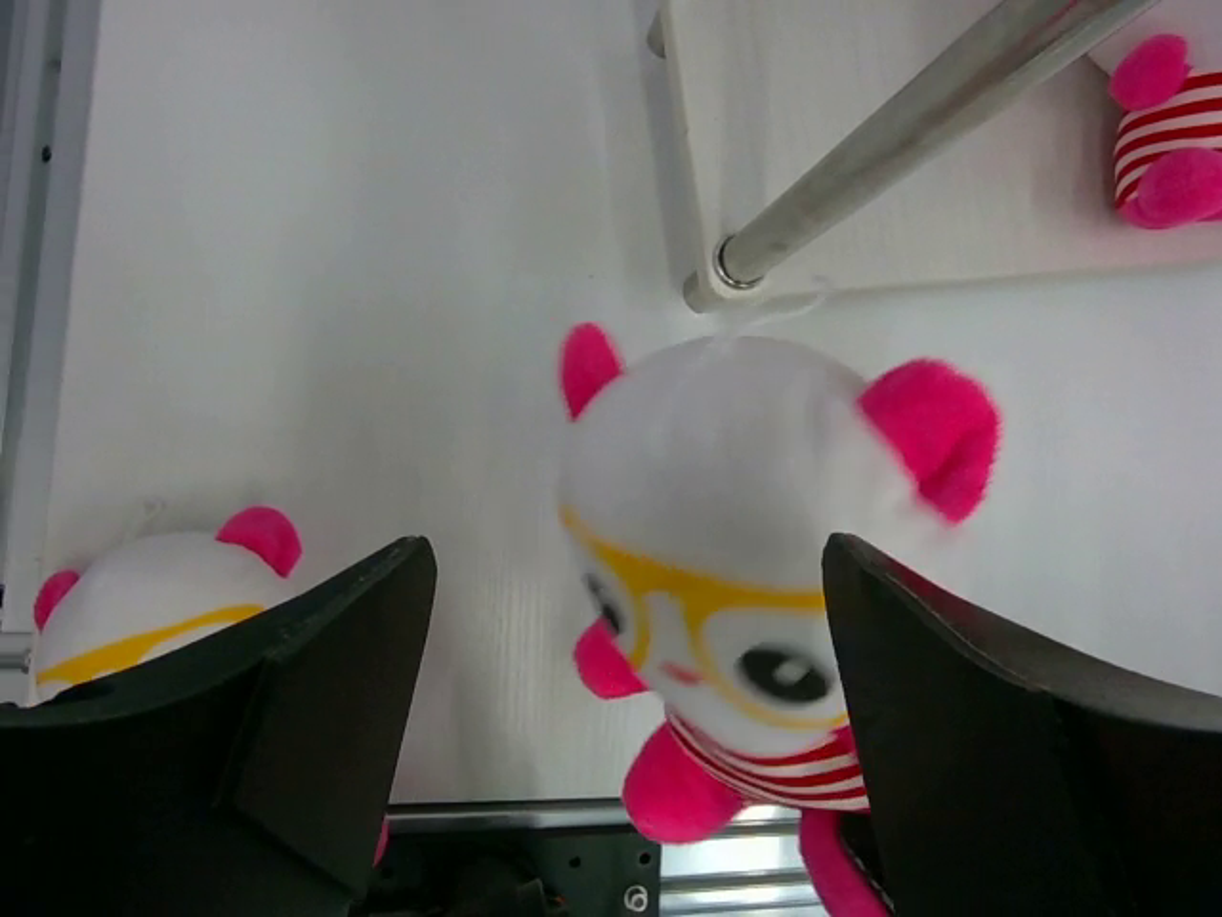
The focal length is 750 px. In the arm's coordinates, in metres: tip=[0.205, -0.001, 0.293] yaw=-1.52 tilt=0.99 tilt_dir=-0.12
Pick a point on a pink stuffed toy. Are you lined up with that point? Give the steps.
Pink stuffed toy: at (1165, 62)
Going straight down, the gripper lands at: (511, 543)
Offset right in the image ~ 0.326 m
Offset up in the image ~ 0.250 m
Image right, in the arm's axes = (cos(yaw), sin(yaw)) = (cos(-1.52), sin(-1.52)) = (0.051, -0.999)
Image up, in the arm's axes = (-sin(yaw), cos(yaw)) = (0.999, 0.051)
Move = offset right * image right + offset up * image up = 0.326 * (0.051, -0.999) + 0.250 * (0.999, 0.051) = (0.266, -0.313) m
Target = tip + move = (0.205, -0.001) + (0.266, -0.313) = (0.471, -0.314) m
Distance to move = sqrt(0.266**2 + (-0.313)**2) = 0.411 m
Lined up (within 0.02 m)? 0.411 >= 0.02, so no
